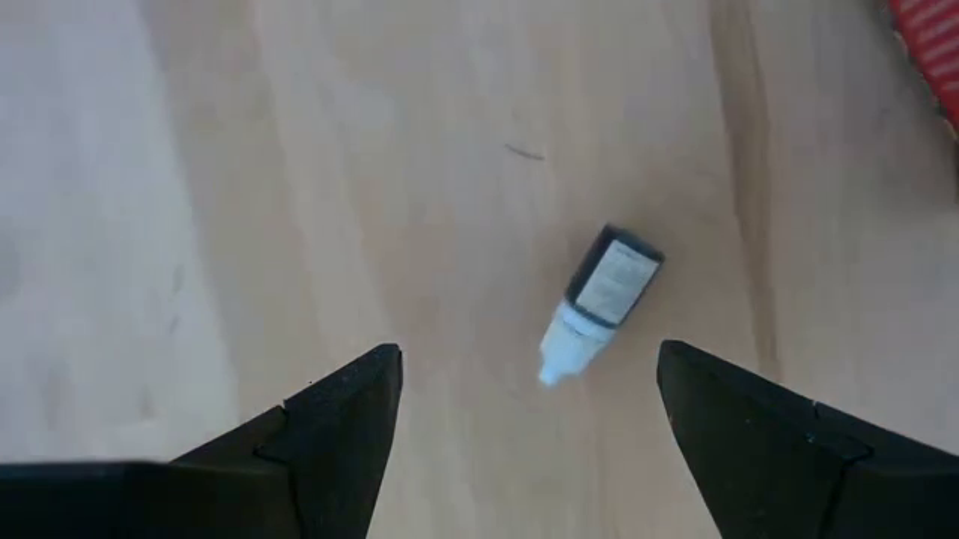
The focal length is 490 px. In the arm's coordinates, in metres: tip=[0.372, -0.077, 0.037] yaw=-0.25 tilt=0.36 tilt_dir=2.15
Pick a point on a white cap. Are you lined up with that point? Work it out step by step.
White cap: pixel (577, 337)
Going straight down, the gripper lands at: (547, 331)
Gap right in the picture ≈ 0.008 m
Gap up in the picture ≈ -0.001 m
Picture right, in the arm's axes = (cos(yaw), sin(yaw)) = (cos(-0.25), sin(-0.25)) = (0.969, -0.247)
Picture up, in the arm's axes = (-sin(yaw), cos(yaw)) = (0.247, 0.969)
Move = gap right × picture right + gap up × picture up = 0.008 × (0.969, -0.247) + (-0.001) × (0.247, 0.969) = (0.008, -0.003) m
Target = tip + move = (0.372, -0.077) + (0.008, -0.003) = (0.380, -0.080) m
Distance to move = √(0.008² + (-0.003)²) = 0.009 m
Lined up (within 0.02 m)? 0.009 < 0.02, so yes
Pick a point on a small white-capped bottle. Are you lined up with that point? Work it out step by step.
Small white-capped bottle: pixel (621, 264)
Going straight down, the gripper lands at: (547, 331)
Gap right in the picture ≈ 0.020 m
Gap up in the picture ≈ 0.020 m
Picture right, in the arm's axes = (cos(yaw), sin(yaw)) = (cos(-0.25), sin(-0.25)) = (0.969, -0.247)
Picture up, in the arm's axes = (-sin(yaw), cos(yaw)) = (0.247, 0.969)
Move = gap right × picture right + gap up × picture up = 0.020 × (0.969, -0.247) + 0.020 × (0.247, 0.969) = (0.024, 0.014) m
Target = tip + move = (0.372, -0.077) + (0.024, 0.014) = (0.396, -0.063) m
Distance to move = √(0.024² + 0.014²) = 0.028 m
Lined up (within 0.02 m)? 0.028 ≥ 0.02, so no
